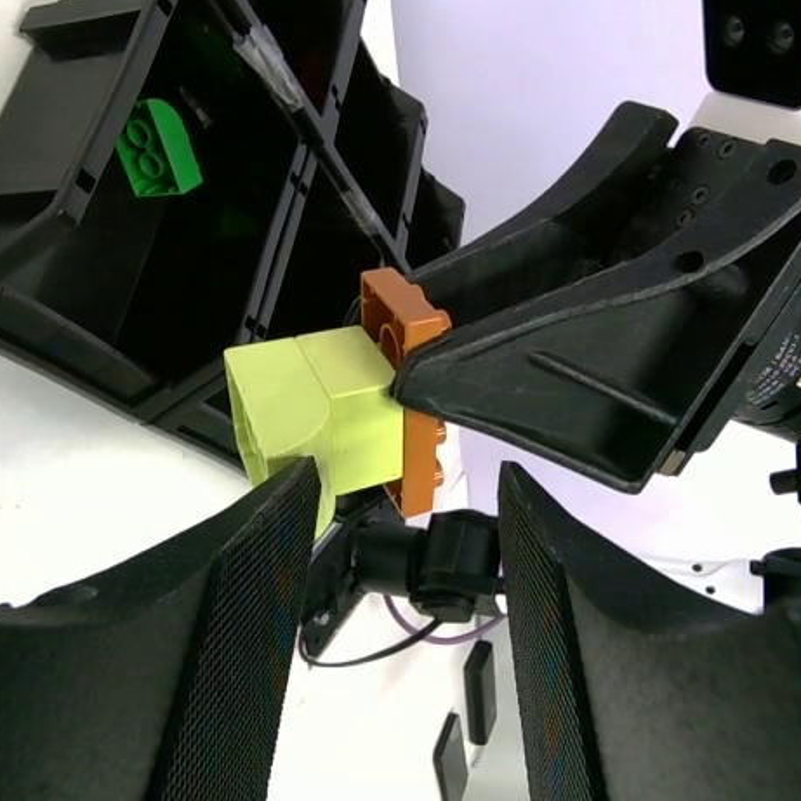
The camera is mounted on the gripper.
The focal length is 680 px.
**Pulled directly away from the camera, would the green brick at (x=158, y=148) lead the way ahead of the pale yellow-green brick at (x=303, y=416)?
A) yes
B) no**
A

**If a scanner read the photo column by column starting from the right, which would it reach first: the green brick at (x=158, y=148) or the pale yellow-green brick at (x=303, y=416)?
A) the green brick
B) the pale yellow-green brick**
B

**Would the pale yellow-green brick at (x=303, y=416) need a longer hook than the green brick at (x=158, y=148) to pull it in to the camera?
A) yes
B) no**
B

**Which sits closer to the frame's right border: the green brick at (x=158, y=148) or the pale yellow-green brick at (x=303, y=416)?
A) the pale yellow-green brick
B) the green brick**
A

